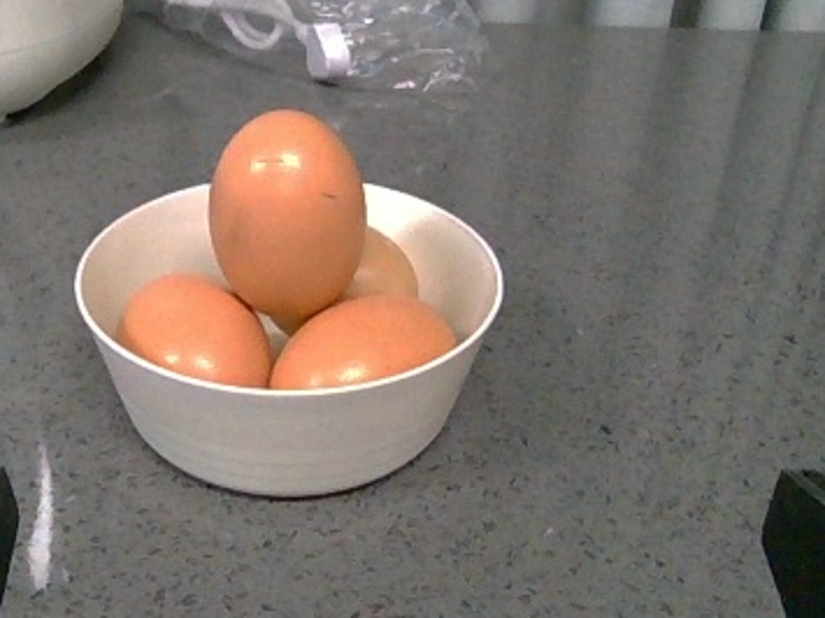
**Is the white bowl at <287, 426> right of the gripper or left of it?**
left

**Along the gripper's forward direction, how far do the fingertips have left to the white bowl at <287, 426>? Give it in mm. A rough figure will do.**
about 98mm

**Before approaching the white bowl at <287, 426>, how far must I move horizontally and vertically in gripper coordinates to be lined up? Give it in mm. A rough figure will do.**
left by 11mm; down by 70mm

